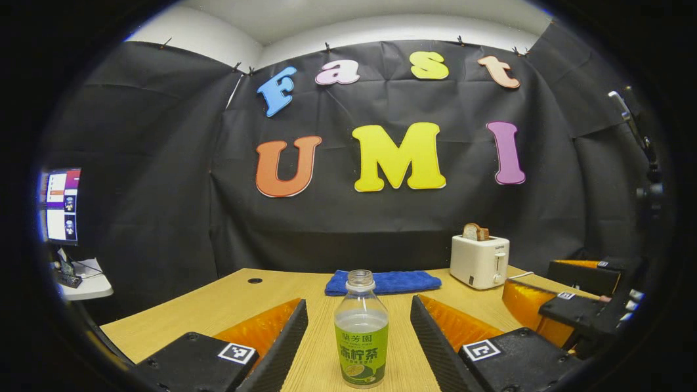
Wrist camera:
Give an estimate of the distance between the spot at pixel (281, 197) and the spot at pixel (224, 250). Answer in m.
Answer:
0.393 m.
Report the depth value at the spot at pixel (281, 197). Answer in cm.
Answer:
78.4 cm.
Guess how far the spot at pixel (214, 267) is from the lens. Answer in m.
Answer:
0.761 m.
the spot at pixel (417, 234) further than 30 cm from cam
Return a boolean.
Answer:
True
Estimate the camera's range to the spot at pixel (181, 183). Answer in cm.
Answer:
68.3 cm.
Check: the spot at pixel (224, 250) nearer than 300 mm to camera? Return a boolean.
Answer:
False
